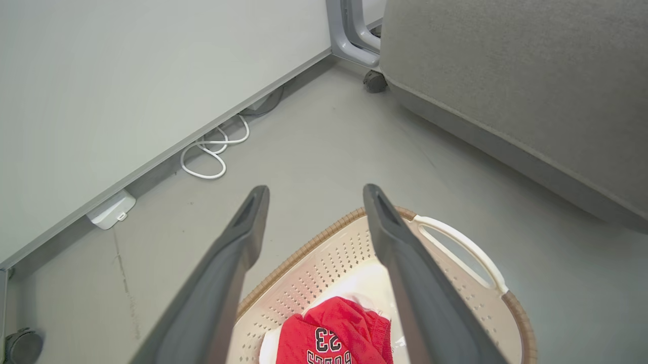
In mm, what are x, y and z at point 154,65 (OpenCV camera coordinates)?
(-318, -203, 452)

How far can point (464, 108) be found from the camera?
411mm

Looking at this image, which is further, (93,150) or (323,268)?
(93,150)

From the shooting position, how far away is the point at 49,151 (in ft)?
1.359

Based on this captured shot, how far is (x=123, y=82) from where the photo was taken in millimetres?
435

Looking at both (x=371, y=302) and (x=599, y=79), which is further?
(x=371, y=302)

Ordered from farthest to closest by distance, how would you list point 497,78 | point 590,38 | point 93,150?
point 93,150 > point 497,78 > point 590,38

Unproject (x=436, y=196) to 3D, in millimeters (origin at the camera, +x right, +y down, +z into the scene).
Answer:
(218, 44, 481)

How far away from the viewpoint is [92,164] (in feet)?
1.554

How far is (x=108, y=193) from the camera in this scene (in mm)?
523

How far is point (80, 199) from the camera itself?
49.1 cm

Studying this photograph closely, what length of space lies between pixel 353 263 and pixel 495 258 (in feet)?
0.773

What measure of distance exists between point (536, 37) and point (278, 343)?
491 mm

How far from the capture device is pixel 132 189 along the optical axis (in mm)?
614

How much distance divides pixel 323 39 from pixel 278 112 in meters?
0.236

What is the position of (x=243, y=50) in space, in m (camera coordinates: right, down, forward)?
(-0.180, -0.276, 0.548)

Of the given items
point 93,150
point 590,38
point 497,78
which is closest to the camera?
point 590,38

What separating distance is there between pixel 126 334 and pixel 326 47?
0.787 meters

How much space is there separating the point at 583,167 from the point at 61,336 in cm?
90.7

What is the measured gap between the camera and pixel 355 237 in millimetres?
341

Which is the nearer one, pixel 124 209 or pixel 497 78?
pixel 497 78

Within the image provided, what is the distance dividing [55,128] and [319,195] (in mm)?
485

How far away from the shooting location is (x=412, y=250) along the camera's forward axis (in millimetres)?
70
